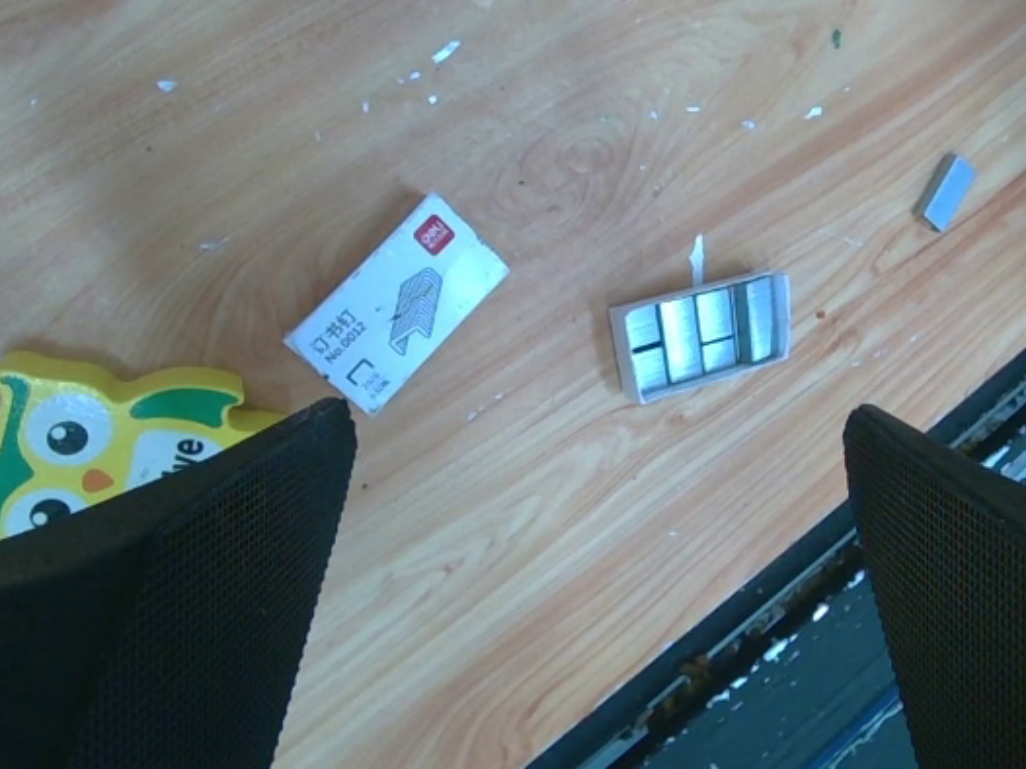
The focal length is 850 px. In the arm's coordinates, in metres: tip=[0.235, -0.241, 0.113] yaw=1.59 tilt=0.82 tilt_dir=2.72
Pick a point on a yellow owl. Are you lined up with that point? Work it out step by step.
Yellow owl: pixel (92, 436)
Where the gripper would land if lowered straight down: (462, 331)
Error right in the image ≈ -0.089 m
Error up in the image ≈ -0.019 m
Image right, in the arm's axes = (cos(yaw), sin(yaw)) = (cos(1.59), sin(1.59)) = (-0.019, 1.000)
Image up, in the arm's axes = (-sin(yaw), cos(yaw)) = (-1.000, -0.019)
Move = error right × image right + error up × image up = -0.089 × (-0.019, 1.000) + (-0.019) × (-1.000, -0.019) = (0.021, -0.089) m
Goal = tip + move = (0.235, -0.241) + (0.021, -0.089) = (0.256, -0.330) m
Length of the move = √(0.021² + (-0.089)²) = 0.091 m
Lined up (within 0.02 m)? 0.091 ≥ 0.02, so no
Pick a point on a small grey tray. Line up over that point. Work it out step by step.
Small grey tray: pixel (701, 334)
Where the gripper would land if lowered straight down: (462, 331)
Error right in the image ≈ 0.081 m
Error up in the image ≈ -0.008 m
Image right, in the arm's axes = (cos(yaw), sin(yaw)) = (cos(1.59), sin(1.59)) = (-0.019, 1.000)
Image up, in the arm's axes = (-sin(yaw), cos(yaw)) = (-1.000, -0.019)
Move = error right × image right + error up × image up = 0.081 × (-0.019, 1.000) + (-0.008) × (-1.000, -0.019) = (0.006, 0.081) m
Goal = tip + move = (0.235, -0.241) + (0.006, 0.081) = (0.241, -0.160) m
Length of the move = √(0.006² + 0.081²) = 0.081 m
Already lined up (within 0.02 m)? 0.081 ≥ 0.02, so no
